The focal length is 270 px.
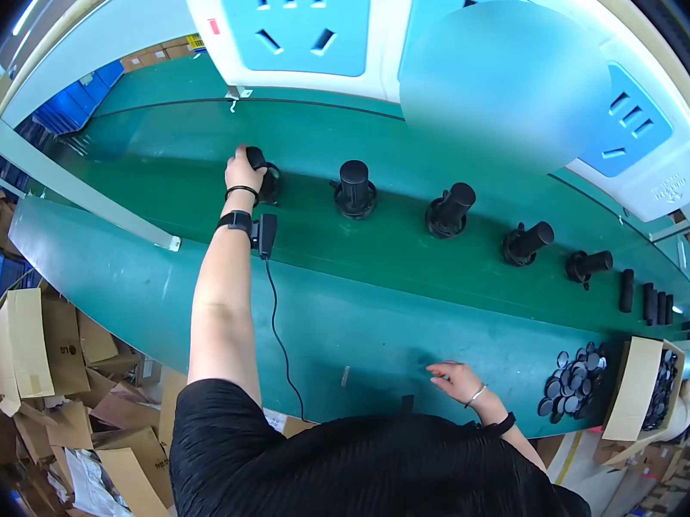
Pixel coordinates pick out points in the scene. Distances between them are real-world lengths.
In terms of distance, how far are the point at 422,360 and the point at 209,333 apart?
18.53 inches

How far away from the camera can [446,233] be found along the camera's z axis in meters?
0.58

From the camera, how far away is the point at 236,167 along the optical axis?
0.43 meters

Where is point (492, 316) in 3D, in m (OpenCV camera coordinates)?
(0.368, 0.143, 0.582)

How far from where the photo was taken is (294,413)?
530 millimetres

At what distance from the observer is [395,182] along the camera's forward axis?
2.188 ft

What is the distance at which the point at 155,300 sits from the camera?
581 mm

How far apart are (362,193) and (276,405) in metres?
0.52

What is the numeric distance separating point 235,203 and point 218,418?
32.9cm

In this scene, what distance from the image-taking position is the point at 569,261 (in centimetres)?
60.8

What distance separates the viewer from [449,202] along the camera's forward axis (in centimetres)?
50.0

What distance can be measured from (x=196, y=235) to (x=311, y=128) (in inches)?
17.20

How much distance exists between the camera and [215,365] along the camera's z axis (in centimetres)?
22.0

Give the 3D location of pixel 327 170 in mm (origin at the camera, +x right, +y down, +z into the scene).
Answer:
(-44, -225, 655)

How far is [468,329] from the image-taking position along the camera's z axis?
0.57 m

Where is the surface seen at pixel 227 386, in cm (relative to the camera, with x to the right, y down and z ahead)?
(-10.8, 11.6, 20.5)

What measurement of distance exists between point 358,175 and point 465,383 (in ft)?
1.43

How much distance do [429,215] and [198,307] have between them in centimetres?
51.2
